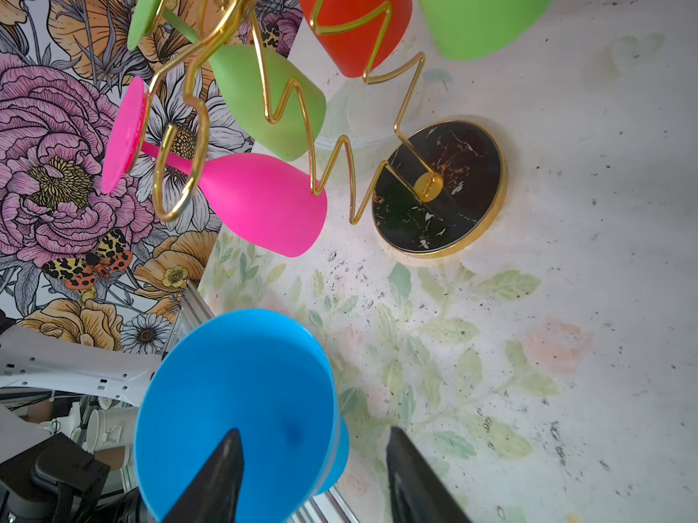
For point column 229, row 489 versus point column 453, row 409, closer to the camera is point column 229, row 489.
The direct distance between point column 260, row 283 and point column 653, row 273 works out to 50.6 centimetres.
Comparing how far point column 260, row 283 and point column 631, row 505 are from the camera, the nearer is point column 631, row 505.
